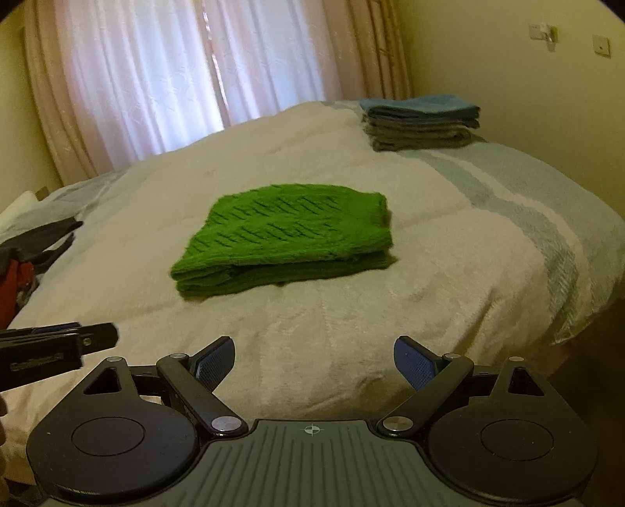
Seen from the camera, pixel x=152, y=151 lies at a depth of 1569 mm.
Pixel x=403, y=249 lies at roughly 350 mm from the camera.
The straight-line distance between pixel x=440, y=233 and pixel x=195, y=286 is 328 mm.
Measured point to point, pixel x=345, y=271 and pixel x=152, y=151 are 1799 mm apart.
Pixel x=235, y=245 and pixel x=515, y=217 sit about 397 mm from each other.
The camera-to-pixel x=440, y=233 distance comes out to 366 mm.
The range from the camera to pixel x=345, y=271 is 334 mm.
